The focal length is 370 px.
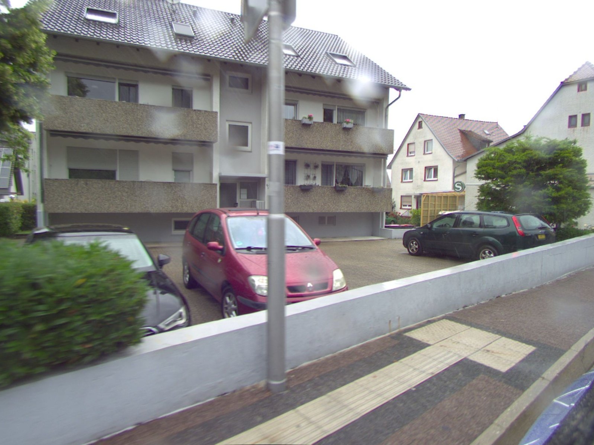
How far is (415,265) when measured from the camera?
33.5ft

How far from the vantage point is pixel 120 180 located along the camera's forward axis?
512 inches

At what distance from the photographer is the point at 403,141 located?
4016cm

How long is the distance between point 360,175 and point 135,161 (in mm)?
12024

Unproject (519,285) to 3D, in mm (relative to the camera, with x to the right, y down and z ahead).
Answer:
(3616, 989, 6317)

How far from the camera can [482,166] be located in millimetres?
12440

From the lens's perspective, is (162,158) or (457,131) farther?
(457,131)

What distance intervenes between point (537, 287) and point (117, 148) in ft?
46.7

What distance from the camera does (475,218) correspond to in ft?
36.7

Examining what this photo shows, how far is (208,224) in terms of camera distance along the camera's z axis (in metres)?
6.18

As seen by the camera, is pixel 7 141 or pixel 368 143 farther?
pixel 7 141

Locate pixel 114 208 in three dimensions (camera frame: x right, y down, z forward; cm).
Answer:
(-665, -48, 1297)

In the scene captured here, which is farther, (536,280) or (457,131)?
(457,131)

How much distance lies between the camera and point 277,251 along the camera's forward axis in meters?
5.32

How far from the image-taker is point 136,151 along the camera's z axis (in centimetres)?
1467

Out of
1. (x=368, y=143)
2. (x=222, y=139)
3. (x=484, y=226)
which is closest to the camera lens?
(x=484, y=226)

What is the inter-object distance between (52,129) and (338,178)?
1288 cm

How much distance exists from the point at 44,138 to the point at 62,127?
4.05 ft

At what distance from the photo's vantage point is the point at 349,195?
17.4 m

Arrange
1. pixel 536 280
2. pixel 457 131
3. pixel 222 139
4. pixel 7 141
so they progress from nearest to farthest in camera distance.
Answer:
pixel 536 280 < pixel 222 139 < pixel 7 141 < pixel 457 131

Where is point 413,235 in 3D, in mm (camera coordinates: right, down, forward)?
(3925, 416, 12912)

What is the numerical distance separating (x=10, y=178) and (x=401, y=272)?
49511 millimetres

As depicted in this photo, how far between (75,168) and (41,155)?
139 centimetres
